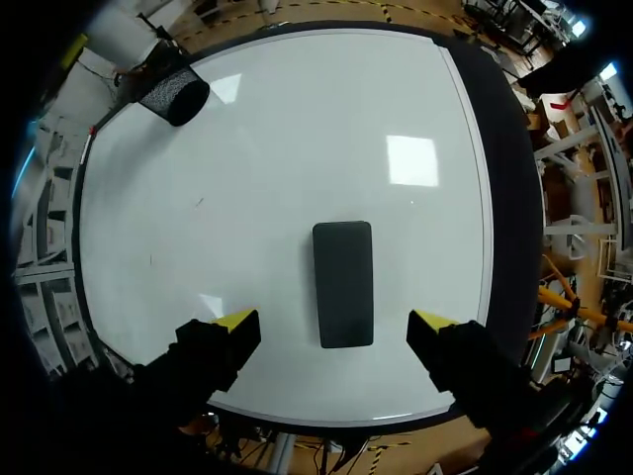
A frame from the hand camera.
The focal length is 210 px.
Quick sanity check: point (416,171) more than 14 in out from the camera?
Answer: No.
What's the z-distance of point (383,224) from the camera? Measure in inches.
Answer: 7.8 in.
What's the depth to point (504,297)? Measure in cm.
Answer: 19.2 cm.
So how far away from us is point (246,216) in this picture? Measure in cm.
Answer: 20.7 cm.
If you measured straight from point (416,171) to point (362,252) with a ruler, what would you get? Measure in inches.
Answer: 4.3 in.
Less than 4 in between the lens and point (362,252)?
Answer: No.
